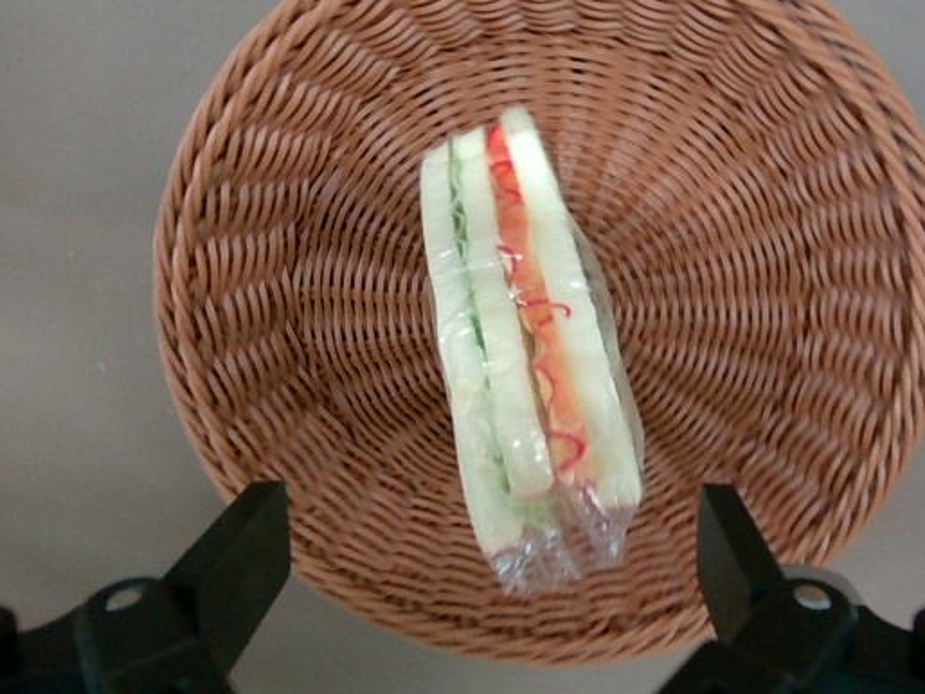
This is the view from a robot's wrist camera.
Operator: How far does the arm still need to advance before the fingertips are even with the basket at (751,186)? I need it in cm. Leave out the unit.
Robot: 13.3
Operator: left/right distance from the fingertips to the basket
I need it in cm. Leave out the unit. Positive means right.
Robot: 9.5
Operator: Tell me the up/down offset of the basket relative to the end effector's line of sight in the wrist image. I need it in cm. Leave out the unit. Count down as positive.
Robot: -6.6
